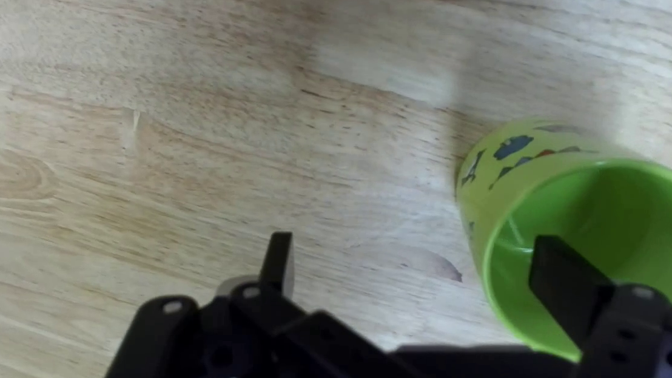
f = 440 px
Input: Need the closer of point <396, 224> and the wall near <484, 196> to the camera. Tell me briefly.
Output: Going with the wall near <484, 196>.
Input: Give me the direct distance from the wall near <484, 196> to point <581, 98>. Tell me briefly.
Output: Straight line: 9.7 cm.
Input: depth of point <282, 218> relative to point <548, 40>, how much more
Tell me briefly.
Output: Close to 5.4 cm.
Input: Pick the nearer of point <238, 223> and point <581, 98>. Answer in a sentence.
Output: Point <581, 98> is nearer.
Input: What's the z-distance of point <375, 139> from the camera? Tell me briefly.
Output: 26.1 cm from the camera.
